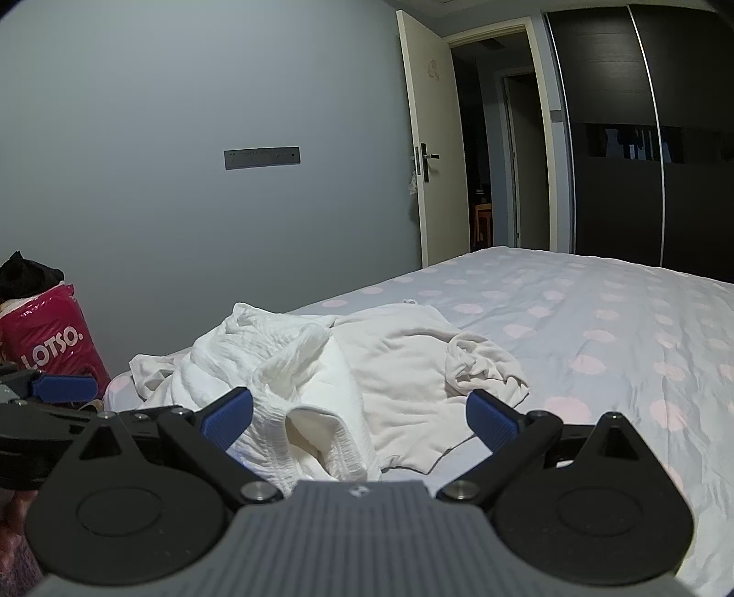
Depth comparison between point column 190, row 429 and point column 446, row 42: which is farther?
point column 446, row 42
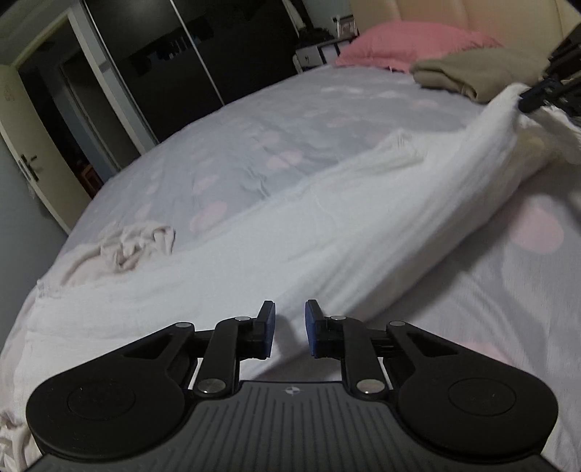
Depth comparison between point column 374, row 131 and point column 338, row 125: which is farther?
point column 338, row 125
